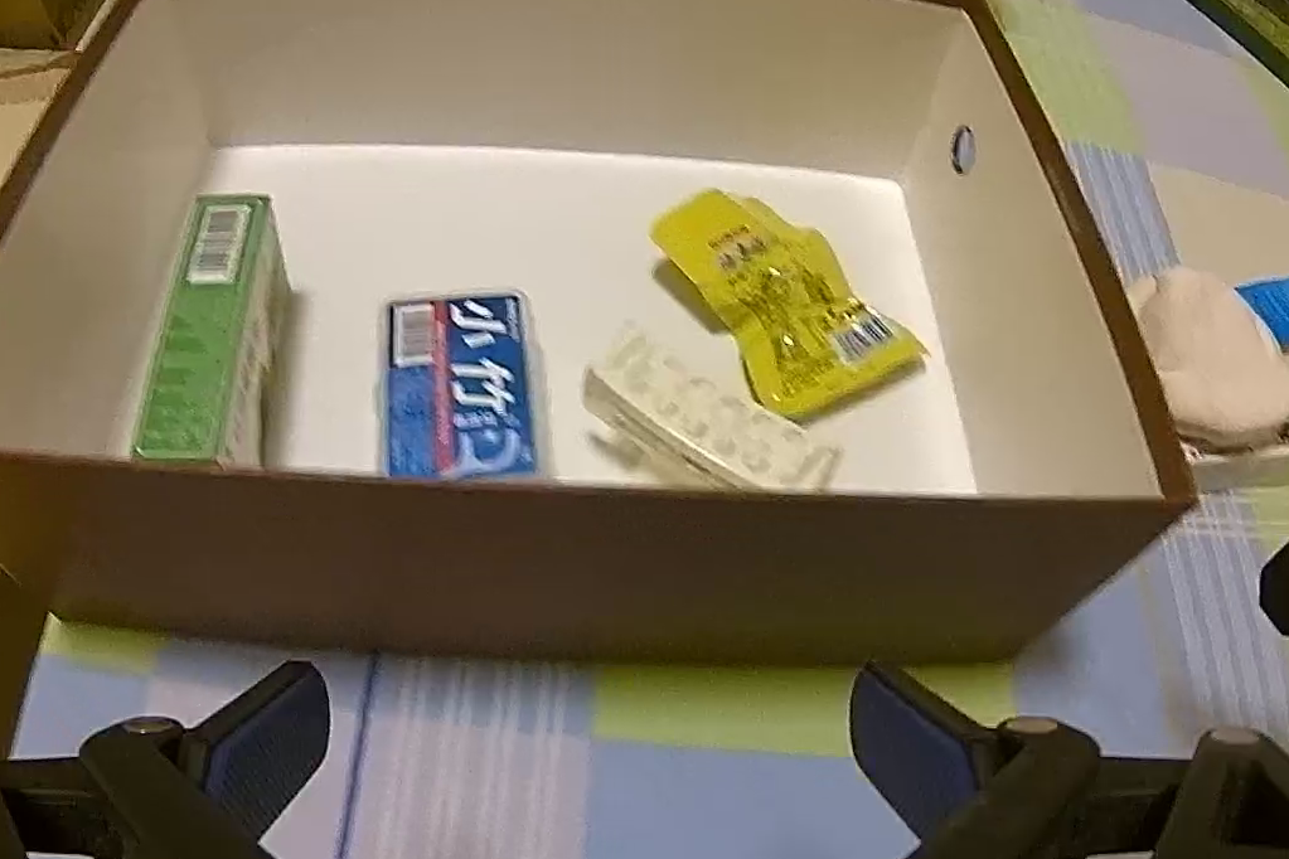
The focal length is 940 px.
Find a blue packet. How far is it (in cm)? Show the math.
Pixel: (461, 387)
Edges: (384, 388), (533, 384)
Apparent size = √((533 - 384)² + (388 - 384)²) = 149 px
Real size ≈ 5.1 cm
Distance = focal length · real size / apparent size = 940 · 5.1 / 149 = 32.2 cm
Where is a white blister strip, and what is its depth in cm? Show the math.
Pixel: (702, 416)
Edges: (683, 468), (728, 393)
Apparent size = √((728 - 683)² + (468 - 393)²) = 87 px
Real size ≈ 2.9 cm
Distance = focal length · real size / apparent size = 940 · 2.9 / 87 = 31.3 cm
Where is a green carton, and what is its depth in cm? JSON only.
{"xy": [211, 336], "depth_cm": 29.0}
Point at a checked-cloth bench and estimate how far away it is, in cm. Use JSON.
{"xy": [716, 719], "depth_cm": 29.2}
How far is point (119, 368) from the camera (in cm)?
33.4
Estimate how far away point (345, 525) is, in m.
0.216
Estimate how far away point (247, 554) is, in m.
0.232
